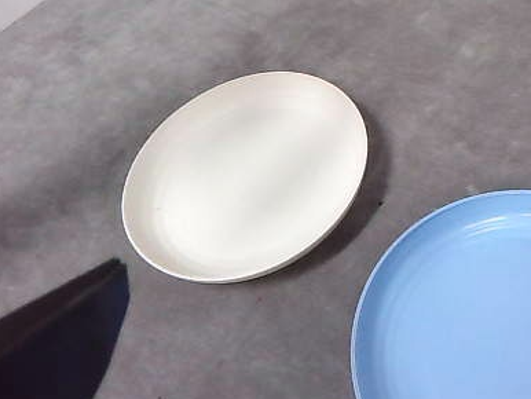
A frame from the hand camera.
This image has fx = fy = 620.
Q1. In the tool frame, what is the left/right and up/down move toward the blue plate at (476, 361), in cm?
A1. It's 7.1 centimetres right and 18.8 centimetres down.

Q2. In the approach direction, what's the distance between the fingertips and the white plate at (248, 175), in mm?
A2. About 348 millimetres, forward only.

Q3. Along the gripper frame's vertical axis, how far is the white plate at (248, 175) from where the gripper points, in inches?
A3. The gripper should go 5.7 inches down.

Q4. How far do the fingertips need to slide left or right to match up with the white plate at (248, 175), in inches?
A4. About 3.4 inches left, I think.

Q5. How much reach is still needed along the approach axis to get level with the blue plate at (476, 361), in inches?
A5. Estimated 7.4 inches.

